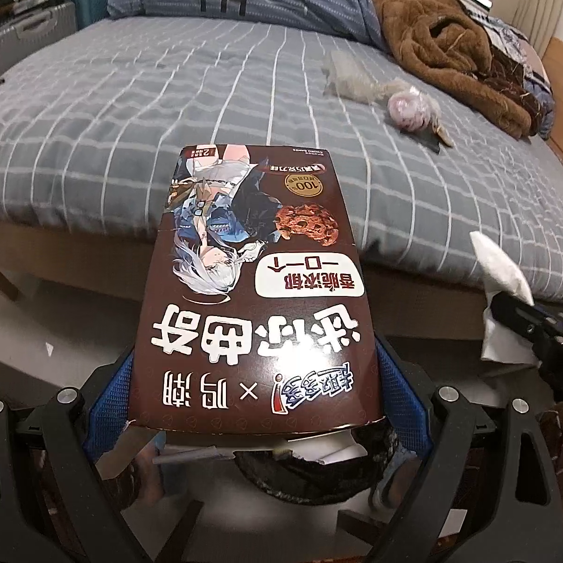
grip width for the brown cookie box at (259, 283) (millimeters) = 86
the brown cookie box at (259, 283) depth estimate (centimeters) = 11
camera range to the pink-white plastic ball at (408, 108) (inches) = 12
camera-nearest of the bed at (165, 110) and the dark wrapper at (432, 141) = bed
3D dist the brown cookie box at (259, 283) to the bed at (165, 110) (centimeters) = 26
